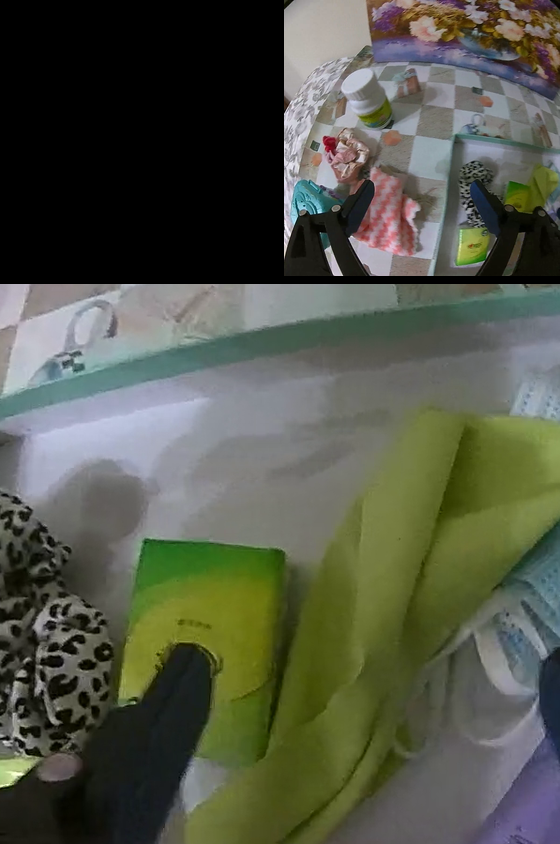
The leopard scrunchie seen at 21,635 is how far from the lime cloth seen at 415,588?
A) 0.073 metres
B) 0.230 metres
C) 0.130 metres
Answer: C) 0.130 metres
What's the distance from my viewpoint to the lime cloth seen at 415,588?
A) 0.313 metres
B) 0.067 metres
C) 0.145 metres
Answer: C) 0.145 metres
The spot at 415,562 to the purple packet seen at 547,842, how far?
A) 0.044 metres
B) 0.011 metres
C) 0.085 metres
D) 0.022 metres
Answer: C) 0.085 metres
